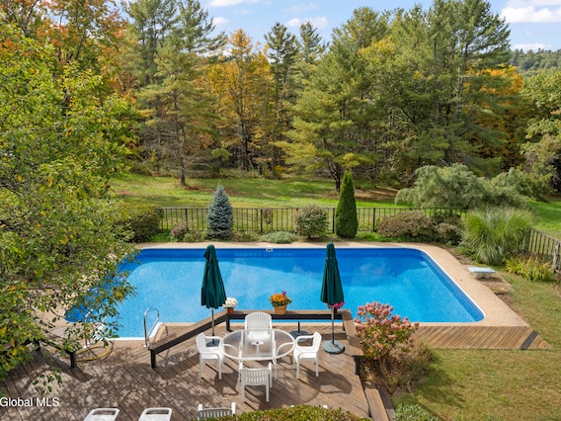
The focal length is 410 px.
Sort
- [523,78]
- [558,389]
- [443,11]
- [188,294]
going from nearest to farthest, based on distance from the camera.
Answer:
[558,389] → [188,294] → [443,11] → [523,78]

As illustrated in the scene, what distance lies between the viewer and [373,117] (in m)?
26.4

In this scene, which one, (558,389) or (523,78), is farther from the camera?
(523,78)

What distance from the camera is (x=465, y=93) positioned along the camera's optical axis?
25.6 metres

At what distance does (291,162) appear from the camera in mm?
27868

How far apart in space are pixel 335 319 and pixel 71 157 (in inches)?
232

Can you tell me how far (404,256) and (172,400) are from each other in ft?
34.9

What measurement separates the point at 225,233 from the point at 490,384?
10.3m

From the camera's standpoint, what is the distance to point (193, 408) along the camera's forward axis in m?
6.07

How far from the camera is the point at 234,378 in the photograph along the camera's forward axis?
6.88 m

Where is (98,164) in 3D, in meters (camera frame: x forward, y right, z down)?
(6.60, -2.94, -0.74)

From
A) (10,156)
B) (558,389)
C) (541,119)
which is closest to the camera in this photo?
(10,156)

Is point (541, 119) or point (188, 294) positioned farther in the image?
point (541, 119)

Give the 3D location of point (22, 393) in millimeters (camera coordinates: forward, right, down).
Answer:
(6164, -3904, 2768)

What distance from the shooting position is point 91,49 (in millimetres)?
19334

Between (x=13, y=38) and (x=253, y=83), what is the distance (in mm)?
27111

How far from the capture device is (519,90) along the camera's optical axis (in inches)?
1222

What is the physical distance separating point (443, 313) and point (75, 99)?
31.9 ft

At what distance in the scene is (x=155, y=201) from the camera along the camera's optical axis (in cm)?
2265

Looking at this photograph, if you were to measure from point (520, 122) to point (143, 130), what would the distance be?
27.6 meters

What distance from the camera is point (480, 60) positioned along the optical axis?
2490 centimetres

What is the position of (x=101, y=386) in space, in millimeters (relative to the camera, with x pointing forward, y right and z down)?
(6456, -2833, 2784)
